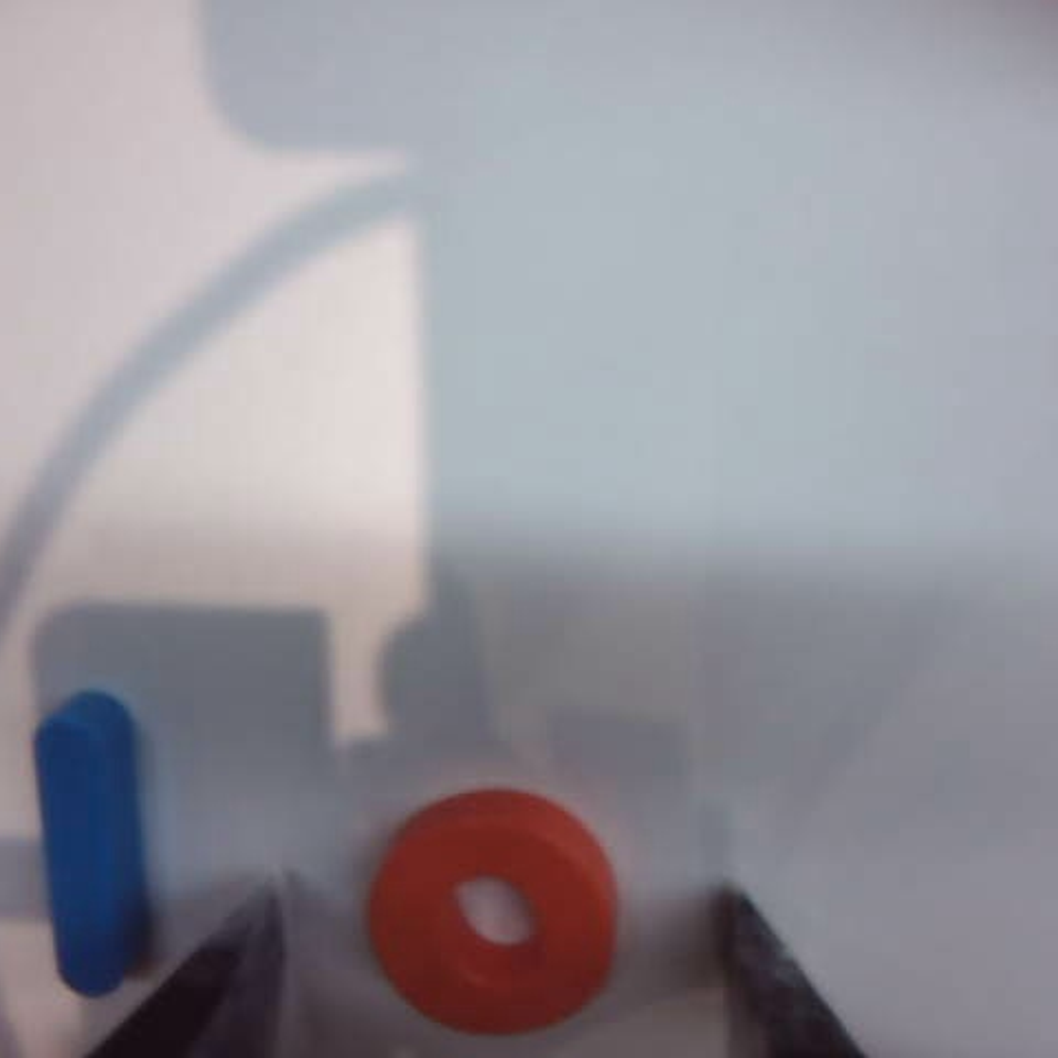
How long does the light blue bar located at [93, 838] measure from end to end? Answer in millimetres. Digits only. 32
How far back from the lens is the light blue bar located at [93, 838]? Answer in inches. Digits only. 3.9
